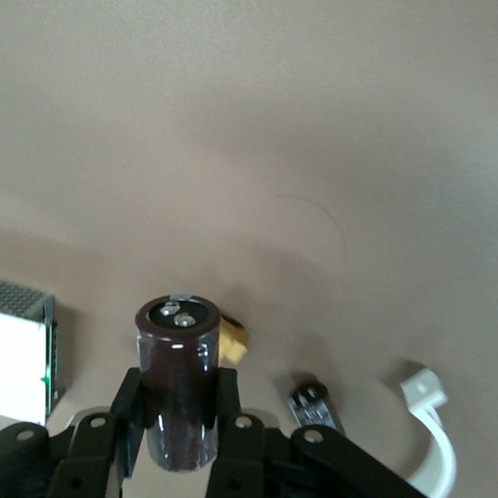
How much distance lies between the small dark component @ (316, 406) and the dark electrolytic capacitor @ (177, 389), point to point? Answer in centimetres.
18.9
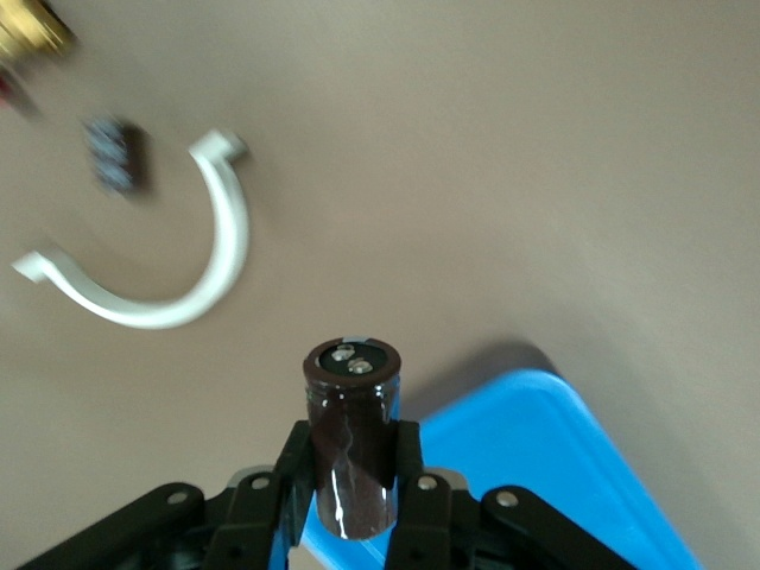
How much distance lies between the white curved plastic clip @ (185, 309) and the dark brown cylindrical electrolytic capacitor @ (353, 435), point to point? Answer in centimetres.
25.3
